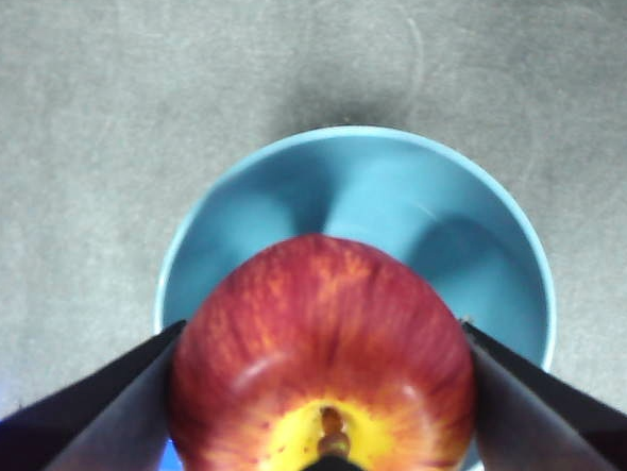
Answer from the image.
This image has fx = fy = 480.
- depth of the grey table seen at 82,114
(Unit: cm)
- 20.2 centimetres
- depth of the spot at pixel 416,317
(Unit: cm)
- 9.4 centimetres
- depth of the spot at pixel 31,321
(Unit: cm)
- 21.3 centimetres
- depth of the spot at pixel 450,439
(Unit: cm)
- 9.4 centimetres
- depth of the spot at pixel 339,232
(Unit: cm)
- 19.8 centimetres
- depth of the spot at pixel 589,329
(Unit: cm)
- 20.3 centimetres
